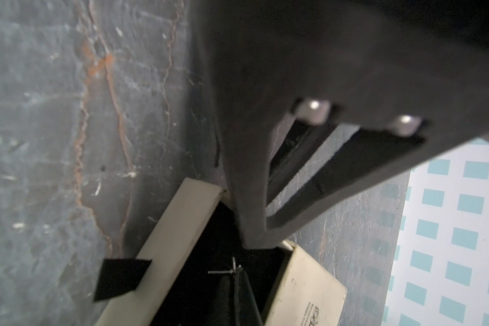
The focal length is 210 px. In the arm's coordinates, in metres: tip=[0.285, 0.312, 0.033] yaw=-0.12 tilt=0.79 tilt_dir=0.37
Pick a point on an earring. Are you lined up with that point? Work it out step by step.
Earring: at (222, 272)
Spot straight below the gripper: (204, 271)
Error right in the image: about -0.004 m
Error up in the image: about 0.011 m
Image right, in the arm's axes = (cos(yaw), sin(yaw)) = (cos(-0.12), sin(-0.12)) = (0.993, -0.120)
Image up, in the arm's axes = (-sin(yaw), cos(yaw)) = (0.120, 0.993)
Move = error right * image right + error up * image up = -0.004 * (0.993, -0.120) + 0.011 * (0.120, 0.993) = (-0.003, 0.011) m
New position = tip + move = (0.285, 0.312) + (-0.003, 0.011) = (0.282, 0.323) m
Length of the move = sqrt((-0.003)^2 + 0.011^2) = 0.011 m
Lined up (within 0.02 m)? 0.011 < 0.02, so yes
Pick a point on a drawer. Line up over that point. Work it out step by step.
Drawer: at (168, 248)
Spot straight below the gripper: (204, 271)
Error right in the image: about -0.026 m
Error up in the image: about 0.026 m
Image right, in the arm's axes = (cos(yaw), sin(yaw)) = (cos(-0.12), sin(-0.12)) = (0.993, -0.120)
Image up, in the arm's axes = (-sin(yaw), cos(yaw)) = (0.120, 0.993)
Move = error right * image right + error up * image up = -0.026 * (0.993, -0.120) + 0.026 * (0.120, 0.993) = (-0.023, 0.029) m
New position = tip + move = (0.285, 0.312) + (-0.023, 0.029) = (0.262, 0.341) m
Length of the move = sqrt((-0.023)^2 + 0.029^2) = 0.037 m
Lined up before the move (within 0.02 m)? 0.037 >= 0.02, so no
